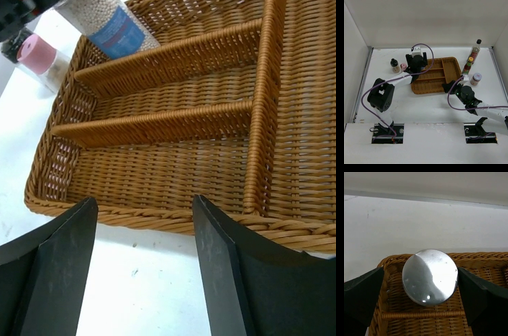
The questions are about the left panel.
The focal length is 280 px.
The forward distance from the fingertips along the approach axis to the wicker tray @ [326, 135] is 8.1 cm.
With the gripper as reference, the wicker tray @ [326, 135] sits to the right.
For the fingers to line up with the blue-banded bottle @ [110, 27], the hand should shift 4.1 cm to the left.
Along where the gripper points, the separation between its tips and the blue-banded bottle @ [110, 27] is 23.9 cm.
